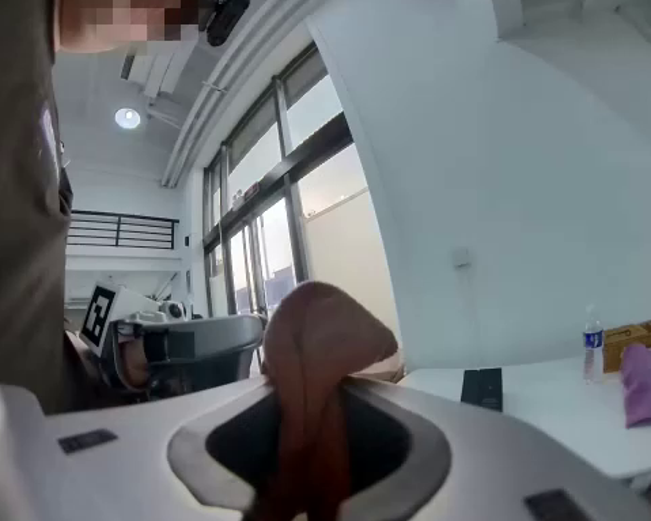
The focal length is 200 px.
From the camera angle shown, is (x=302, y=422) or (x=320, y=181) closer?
(x=302, y=422)

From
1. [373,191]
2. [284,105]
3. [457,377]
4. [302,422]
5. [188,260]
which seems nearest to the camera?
[302,422]

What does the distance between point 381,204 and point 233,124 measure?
378.3cm

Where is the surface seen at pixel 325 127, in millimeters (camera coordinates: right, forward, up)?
(19, 1799, 1283)

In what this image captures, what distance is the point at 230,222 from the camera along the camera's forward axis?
290.0cm

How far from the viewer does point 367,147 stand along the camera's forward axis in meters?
1.264

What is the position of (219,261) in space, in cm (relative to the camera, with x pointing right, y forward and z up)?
(-181.0, 323.4, -0.9)

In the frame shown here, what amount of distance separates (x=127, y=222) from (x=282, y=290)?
4.325 meters

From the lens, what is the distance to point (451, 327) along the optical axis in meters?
0.887

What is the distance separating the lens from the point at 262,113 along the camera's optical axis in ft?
9.353

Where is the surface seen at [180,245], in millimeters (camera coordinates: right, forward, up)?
(-3300, 4016, 380)

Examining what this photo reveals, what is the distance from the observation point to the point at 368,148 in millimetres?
1256

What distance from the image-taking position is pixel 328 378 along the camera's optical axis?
0.296ft

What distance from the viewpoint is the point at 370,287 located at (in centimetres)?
153.7

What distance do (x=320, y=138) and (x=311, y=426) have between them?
2152 millimetres

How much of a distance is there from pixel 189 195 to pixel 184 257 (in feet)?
4.649

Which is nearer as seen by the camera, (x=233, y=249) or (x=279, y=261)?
(x=279, y=261)

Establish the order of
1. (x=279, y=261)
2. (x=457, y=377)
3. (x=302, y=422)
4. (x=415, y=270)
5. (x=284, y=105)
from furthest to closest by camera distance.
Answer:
(x=284, y=105) > (x=279, y=261) > (x=415, y=270) > (x=457, y=377) > (x=302, y=422)

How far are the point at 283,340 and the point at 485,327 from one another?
105.6cm

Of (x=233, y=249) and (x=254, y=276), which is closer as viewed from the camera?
(x=254, y=276)

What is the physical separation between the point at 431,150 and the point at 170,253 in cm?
503.2

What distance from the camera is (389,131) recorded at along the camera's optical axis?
3.827ft

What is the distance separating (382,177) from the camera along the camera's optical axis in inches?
46.66
